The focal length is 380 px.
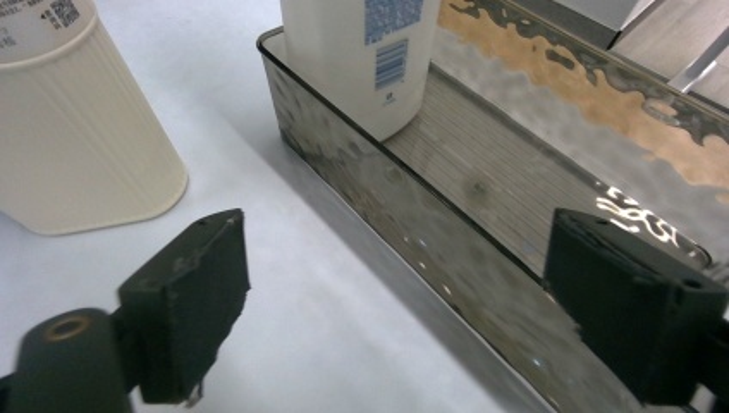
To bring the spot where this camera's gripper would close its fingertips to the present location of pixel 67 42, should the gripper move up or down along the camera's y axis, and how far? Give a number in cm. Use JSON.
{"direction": "up", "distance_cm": 6.9}

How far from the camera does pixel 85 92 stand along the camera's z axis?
6.24 inches

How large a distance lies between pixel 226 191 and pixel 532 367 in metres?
0.20

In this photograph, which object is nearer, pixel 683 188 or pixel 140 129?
pixel 140 129

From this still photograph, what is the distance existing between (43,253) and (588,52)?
34.5 centimetres

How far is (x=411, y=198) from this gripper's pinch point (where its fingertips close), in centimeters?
6.0

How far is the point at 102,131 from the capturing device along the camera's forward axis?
17.5 cm

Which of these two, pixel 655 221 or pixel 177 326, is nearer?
pixel 177 326

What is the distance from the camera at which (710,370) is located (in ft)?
0.20

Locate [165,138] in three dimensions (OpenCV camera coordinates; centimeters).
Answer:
(-11.7, -4.0, 21.9)

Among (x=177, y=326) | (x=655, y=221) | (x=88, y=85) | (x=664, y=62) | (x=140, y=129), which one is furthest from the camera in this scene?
(x=664, y=62)

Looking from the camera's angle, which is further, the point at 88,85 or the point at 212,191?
the point at 212,191

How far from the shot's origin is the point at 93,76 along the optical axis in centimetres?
15.7

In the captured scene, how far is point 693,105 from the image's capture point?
19.7cm

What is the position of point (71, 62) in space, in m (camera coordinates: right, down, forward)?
(-0.116, -0.057, 0.147)

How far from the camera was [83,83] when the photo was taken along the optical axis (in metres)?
0.15

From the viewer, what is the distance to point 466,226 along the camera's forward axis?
0.486 feet

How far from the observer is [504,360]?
191mm

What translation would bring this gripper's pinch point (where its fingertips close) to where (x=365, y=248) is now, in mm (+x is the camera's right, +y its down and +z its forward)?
(-8, 19, 114)

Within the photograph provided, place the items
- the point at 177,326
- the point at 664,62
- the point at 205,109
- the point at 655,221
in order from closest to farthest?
the point at 177,326 → the point at 655,221 → the point at 205,109 → the point at 664,62

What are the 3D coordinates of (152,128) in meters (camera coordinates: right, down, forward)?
(-0.116, -0.042, 0.203)

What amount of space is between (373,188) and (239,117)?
14.2 centimetres

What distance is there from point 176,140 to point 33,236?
0.334 ft

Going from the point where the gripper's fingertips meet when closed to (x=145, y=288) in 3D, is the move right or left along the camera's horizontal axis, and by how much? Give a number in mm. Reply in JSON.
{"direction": "left", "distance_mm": 45}

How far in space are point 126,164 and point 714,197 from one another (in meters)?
0.33

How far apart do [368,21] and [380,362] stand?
171 millimetres

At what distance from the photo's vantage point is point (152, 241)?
0.23 m
